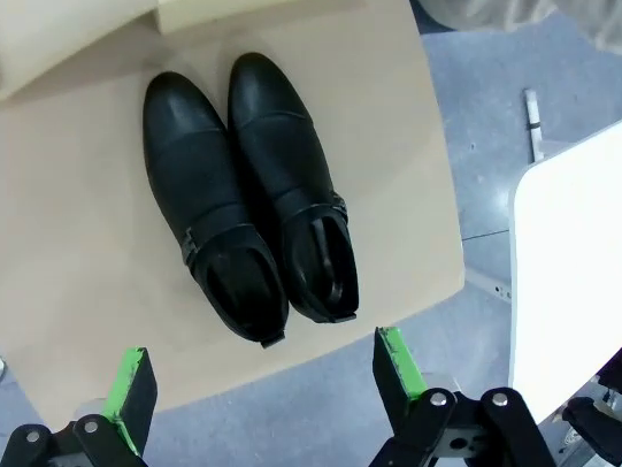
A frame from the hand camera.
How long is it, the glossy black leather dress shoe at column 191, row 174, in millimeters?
around 259 millimeters
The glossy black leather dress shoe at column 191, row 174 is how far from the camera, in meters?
It's about 0.364 meters away.
